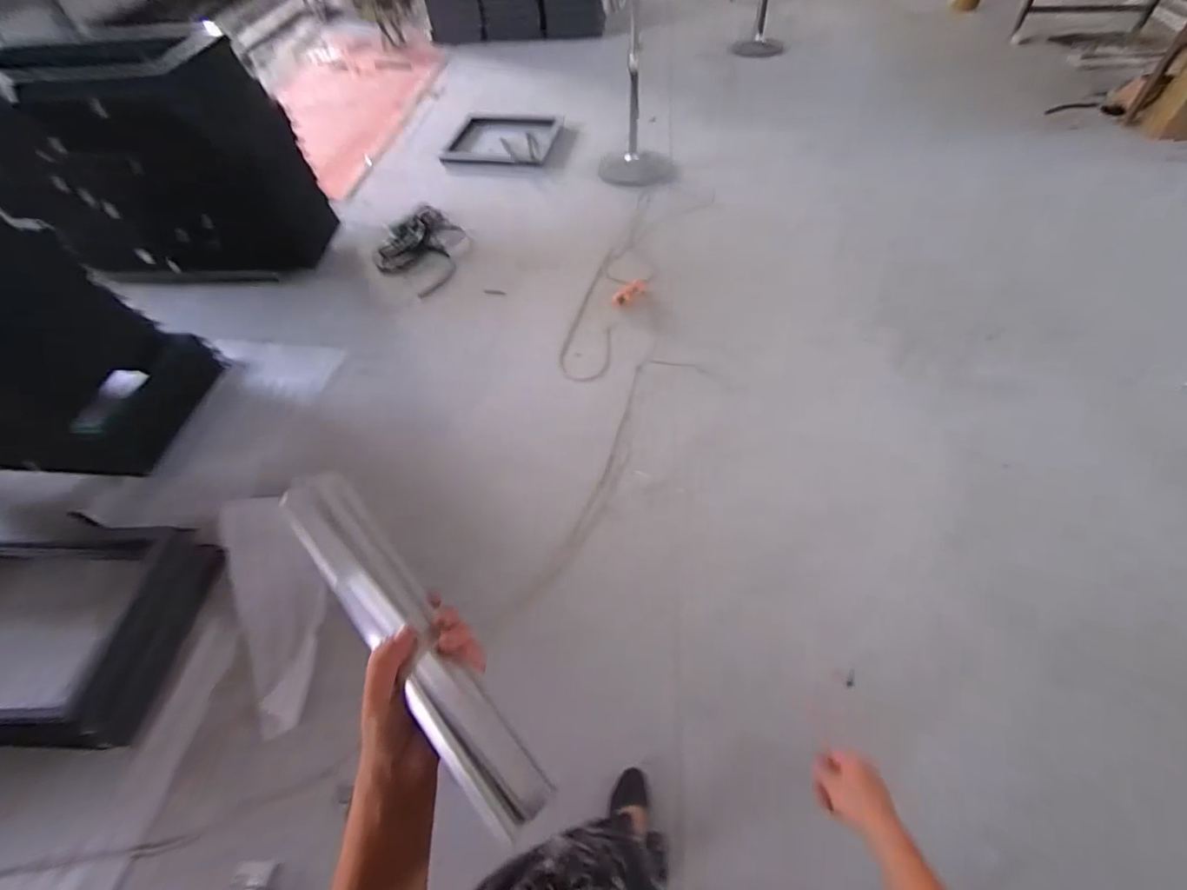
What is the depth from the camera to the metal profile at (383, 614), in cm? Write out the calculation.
Edge pixels: (301, 479), (528, 824)
Actual size parallel to the image plane ~ 34.4 cm
Apparent size = sqrt((528 - 301)**2 + (824 - 479)**2) = 413 px
Focal length ~ 510 px
Distance from the camera = focal length * actual size / apparent size = 510 * 34.4 / 413 = 42.5 cm
